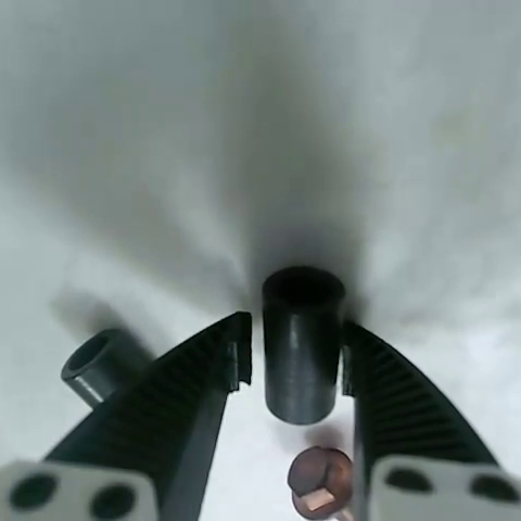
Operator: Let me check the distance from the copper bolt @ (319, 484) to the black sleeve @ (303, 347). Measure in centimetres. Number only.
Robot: 4.9
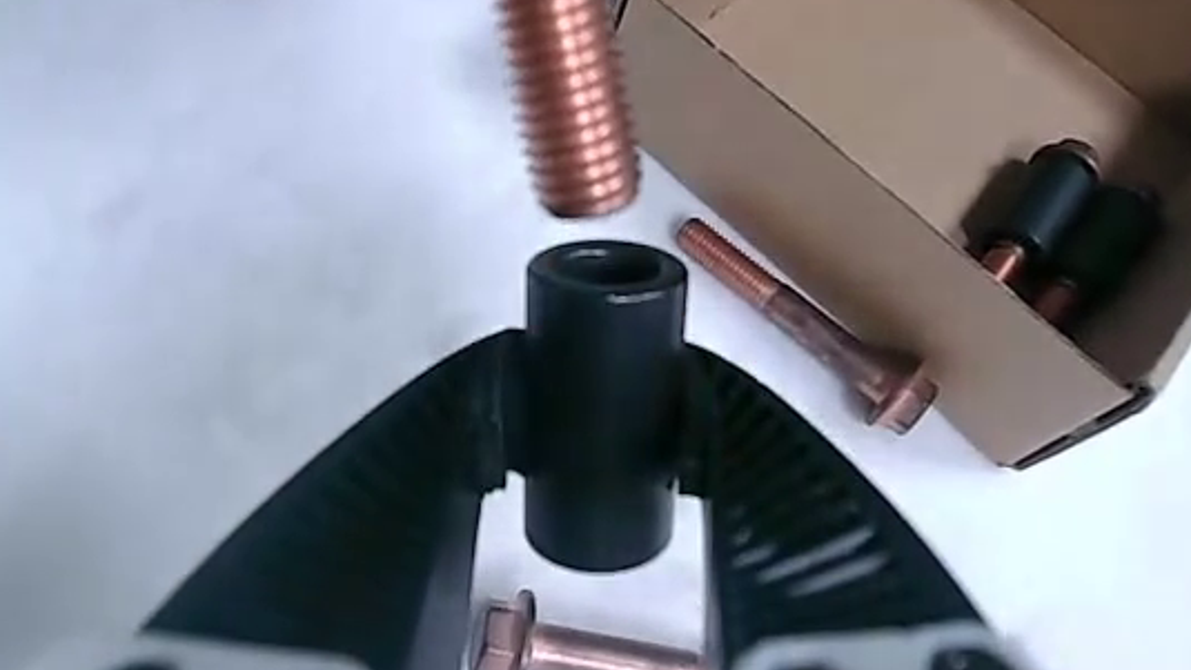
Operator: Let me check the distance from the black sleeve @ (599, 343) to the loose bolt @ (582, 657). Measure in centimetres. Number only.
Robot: 11.3
